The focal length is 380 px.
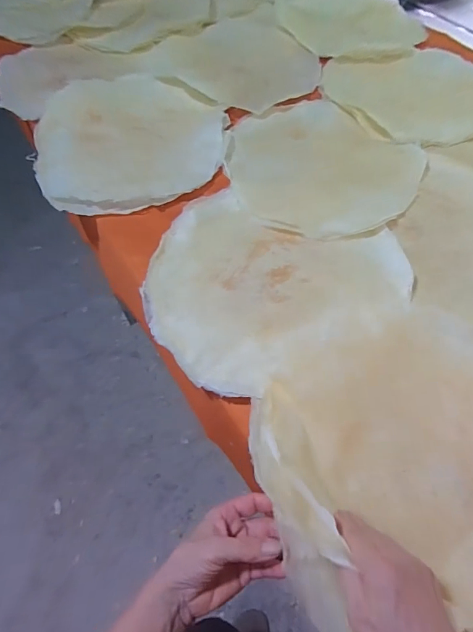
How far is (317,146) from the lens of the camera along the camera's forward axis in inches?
28.37

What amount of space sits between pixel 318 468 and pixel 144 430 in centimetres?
91.9

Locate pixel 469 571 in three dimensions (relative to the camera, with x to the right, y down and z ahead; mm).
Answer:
(229, 251, 373)

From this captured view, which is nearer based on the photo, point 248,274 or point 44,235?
point 248,274

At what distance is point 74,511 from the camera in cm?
110.5

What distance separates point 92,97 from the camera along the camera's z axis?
2.519ft

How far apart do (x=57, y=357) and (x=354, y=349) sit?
111.9 centimetres

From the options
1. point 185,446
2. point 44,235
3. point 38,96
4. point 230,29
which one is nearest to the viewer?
point 38,96

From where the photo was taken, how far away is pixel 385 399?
0.453 m

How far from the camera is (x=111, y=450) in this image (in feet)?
3.860

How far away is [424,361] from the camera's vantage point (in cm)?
46.9

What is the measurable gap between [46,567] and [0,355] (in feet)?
2.184

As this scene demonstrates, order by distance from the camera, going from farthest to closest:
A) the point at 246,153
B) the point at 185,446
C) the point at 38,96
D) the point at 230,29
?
the point at 185,446 > the point at 230,29 > the point at 38,96 > the point at 246,153

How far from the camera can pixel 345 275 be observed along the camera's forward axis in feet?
1.796

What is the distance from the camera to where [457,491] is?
41.1 centimetres

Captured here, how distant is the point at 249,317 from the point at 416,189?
0.388 meters

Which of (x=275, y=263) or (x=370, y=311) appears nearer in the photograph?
(x=370, y=311)

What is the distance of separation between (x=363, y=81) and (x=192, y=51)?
0.390 meters

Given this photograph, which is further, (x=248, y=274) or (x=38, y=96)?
(x=38, y=96)

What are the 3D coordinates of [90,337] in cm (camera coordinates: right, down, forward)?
(-52.9, 7.9, 137.2)

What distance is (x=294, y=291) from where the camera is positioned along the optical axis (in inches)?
21.55

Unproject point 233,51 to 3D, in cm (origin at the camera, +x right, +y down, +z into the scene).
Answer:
(-0.8, -60.0, 86.0)

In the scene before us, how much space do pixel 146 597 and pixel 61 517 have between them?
960mm
